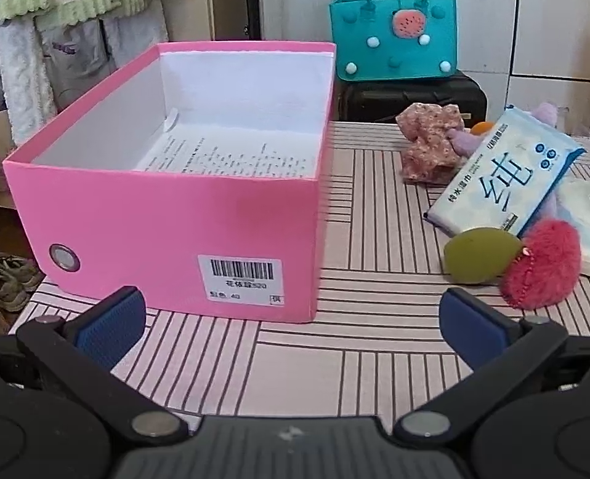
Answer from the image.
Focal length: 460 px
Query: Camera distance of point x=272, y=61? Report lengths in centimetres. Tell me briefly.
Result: Point x=272, y=61 is at a depth of 46.3 centimetres.
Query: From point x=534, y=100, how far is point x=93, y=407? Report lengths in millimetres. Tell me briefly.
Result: The real-world distance between point x=534, y=100 and point x=93, y=407 is approximately 1415 millimetres.
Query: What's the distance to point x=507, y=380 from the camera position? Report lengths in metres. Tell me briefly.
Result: Relative to the camera, point x=507, y=380 sits at a depth of 0.075 metres.
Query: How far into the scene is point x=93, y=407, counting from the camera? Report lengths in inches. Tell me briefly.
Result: From where the picture was taken, point x=93, y=407 is about 2.6 inches away.
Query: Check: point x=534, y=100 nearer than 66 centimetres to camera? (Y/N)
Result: N
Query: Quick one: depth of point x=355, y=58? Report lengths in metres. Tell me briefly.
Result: The range from the camera to point x=355, y=58 is 0.987 metres.
